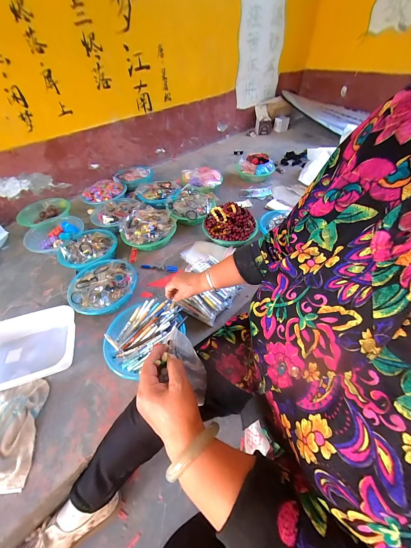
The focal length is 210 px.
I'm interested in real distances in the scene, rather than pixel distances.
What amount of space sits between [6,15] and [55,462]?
5.334ft

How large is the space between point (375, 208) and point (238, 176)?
4.402 ft

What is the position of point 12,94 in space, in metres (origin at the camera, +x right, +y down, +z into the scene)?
(-0.880, -0.816, 0.974)

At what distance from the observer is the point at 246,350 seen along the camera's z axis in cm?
42.1

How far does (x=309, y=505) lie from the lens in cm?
20.9

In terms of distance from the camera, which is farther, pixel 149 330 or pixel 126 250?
pixel 126 250

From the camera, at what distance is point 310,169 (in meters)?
1.26

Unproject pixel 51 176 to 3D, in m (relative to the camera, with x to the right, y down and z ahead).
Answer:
(-0.867, -0.548, 1.207)

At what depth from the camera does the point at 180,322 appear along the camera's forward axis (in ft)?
2.01

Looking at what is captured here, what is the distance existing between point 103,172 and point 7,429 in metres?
1.35

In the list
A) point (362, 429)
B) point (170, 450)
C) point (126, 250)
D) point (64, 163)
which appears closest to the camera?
point (362, 429)

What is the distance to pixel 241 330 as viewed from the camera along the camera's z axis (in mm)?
465

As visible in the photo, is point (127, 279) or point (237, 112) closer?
point (127, 279)

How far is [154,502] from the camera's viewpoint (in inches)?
22.43

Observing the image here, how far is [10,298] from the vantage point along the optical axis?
0.84 m

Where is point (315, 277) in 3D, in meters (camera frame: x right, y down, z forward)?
(0.111, 0.004, 0.216)

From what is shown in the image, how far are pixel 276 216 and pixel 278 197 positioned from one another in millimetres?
296

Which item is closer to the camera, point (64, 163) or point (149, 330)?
point (149, 330)

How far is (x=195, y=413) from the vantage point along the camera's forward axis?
0.826 feet

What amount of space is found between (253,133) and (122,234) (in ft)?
5.61

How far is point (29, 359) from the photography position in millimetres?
658

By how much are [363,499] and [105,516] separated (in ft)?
2.18

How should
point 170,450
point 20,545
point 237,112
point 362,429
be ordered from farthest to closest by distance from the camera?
point 237,112, point 20,545, point 170,450, point 362,429
